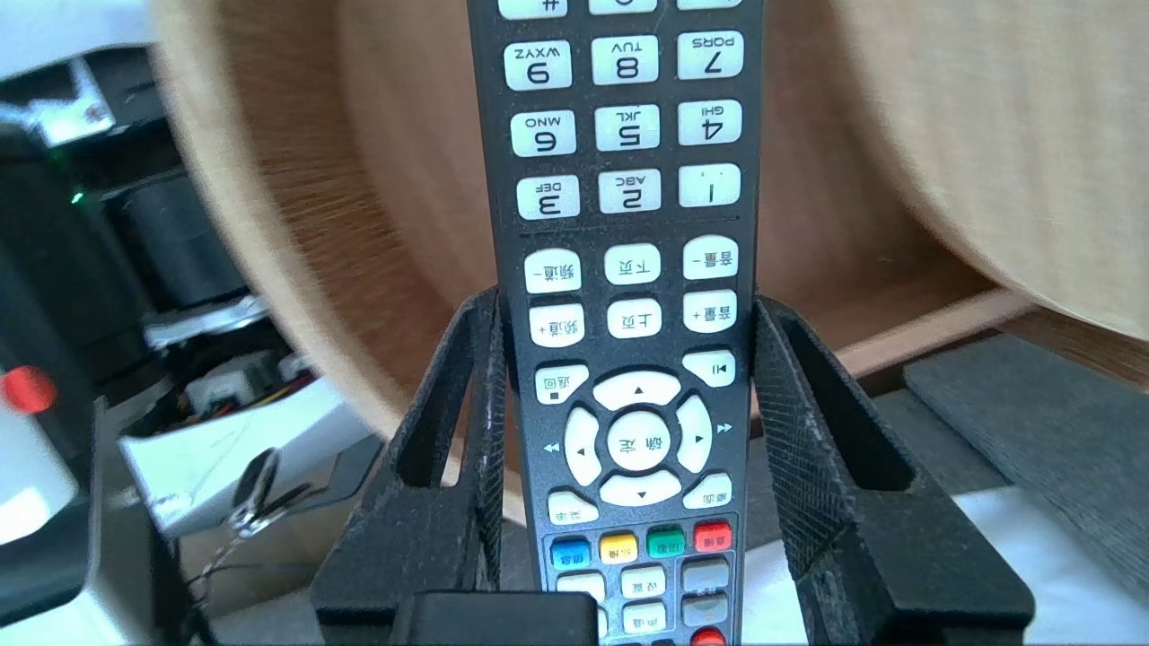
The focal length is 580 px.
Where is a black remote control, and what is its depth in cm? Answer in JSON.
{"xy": [620, 79], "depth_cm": 9.6}
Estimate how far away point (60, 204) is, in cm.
34.8
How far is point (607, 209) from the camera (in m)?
0.10
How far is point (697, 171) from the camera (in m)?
0.10
